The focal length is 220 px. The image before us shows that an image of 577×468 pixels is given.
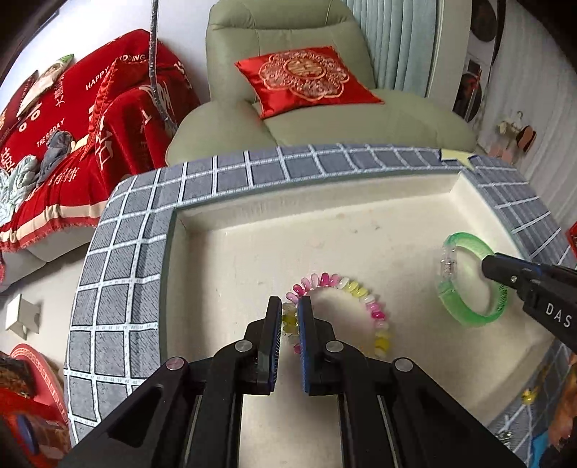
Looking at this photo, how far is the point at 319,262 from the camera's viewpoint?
0.158m

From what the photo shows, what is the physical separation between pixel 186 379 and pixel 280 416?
0.229ft

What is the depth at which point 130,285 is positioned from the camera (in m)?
0.150

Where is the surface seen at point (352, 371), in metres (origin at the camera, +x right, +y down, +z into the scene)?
(0.022, 0.046, 0.062)

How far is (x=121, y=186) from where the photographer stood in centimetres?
23.8

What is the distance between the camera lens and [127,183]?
0.240 meters

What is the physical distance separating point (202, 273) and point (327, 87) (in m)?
0.694

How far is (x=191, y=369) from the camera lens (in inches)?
2.56

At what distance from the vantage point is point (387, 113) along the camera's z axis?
562mm

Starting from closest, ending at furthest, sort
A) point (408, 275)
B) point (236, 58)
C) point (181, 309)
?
1. point (181, 309)
2. point (408, 275)
3. point (236, 58)

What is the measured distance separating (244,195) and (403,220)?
0.138 metres

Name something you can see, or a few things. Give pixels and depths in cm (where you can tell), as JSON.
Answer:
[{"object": "checked bench", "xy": [119, 259], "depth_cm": 16.5}, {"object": "bead bracelet", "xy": [361, 292]}]

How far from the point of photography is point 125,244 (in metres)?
0.176

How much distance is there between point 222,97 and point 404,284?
951 mm

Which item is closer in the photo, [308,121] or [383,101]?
[308,121]

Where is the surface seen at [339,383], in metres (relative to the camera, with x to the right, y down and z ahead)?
(0.017, 0.051, 0.062)

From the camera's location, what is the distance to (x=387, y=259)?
0.157 meters

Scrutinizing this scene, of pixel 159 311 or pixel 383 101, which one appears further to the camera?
pixel 383 101
